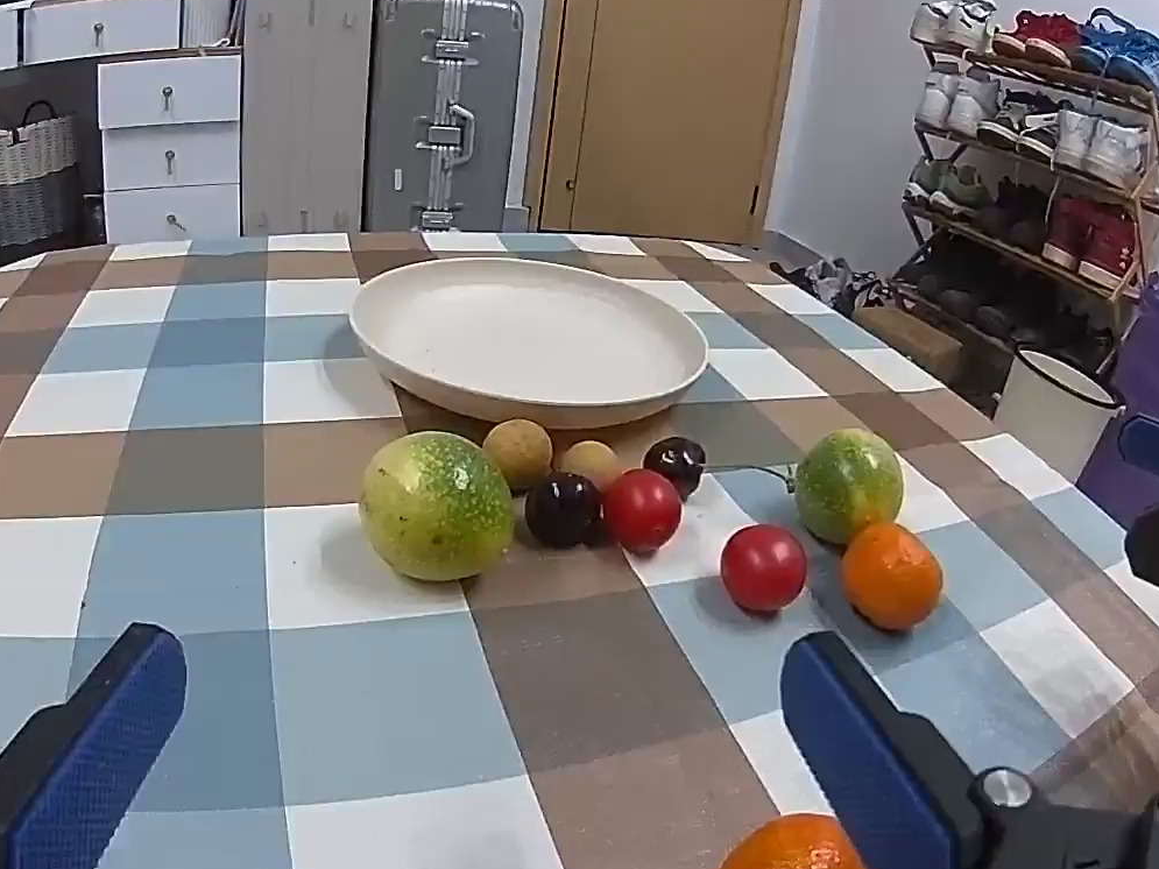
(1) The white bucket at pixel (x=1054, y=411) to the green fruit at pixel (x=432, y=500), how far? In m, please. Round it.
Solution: 1.46
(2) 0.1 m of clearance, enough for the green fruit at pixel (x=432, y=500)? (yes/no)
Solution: yes
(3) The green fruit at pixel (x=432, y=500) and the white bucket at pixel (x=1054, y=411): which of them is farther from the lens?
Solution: white bucket
